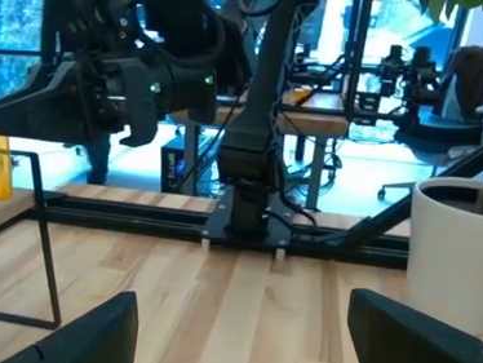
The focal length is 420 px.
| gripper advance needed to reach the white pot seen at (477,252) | 9.9 in |
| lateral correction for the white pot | right |
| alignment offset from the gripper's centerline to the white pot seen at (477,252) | 9.2 in to the right, then 3.4 in down |
